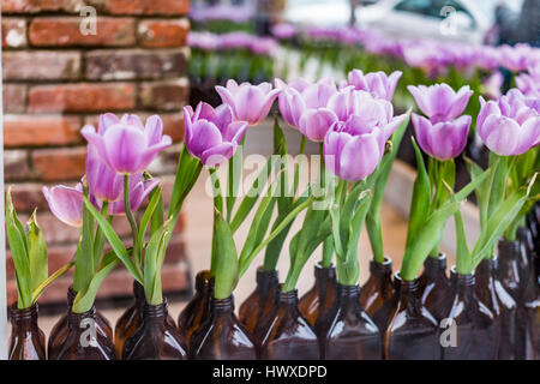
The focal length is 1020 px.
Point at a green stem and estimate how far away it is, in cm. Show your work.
Pixel: (132, 223)
Opposite edges: (124, 175), (142, 274)
Size in the image = √((142 - 124)² + (274 - 175)²) = 101 px
True size ≈ 9.4 cm
Depth = focal length × true size / size in the image = 1020 × 9.4 / 101 = 94.9 cm
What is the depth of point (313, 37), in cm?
136.9
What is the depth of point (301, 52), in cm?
136.4
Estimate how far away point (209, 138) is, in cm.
91.8
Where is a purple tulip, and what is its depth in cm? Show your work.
Pixel: (127, 142)
Opposite edges: (87, 139), (171, 142)
Size in the image = √((171 - 87)² + (142 - 139)²) = 84 px
True size ≈ 7.3 cm
Depth = focal length × true size / size in the image = 1020 × 7.3 / 84 = 88.6 cm
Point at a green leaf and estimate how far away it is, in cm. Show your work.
Pixel: (18, 255)
Opposite edges: (9, 190), (27, 307)
Size in the image = √((27 - 9)² + (307 - 190)²) = 118 px
True size ≈ 11.0 cm
Depth = focal length × true size / size in the image = 1020 × 11.0 / 118 = 95.1 cm
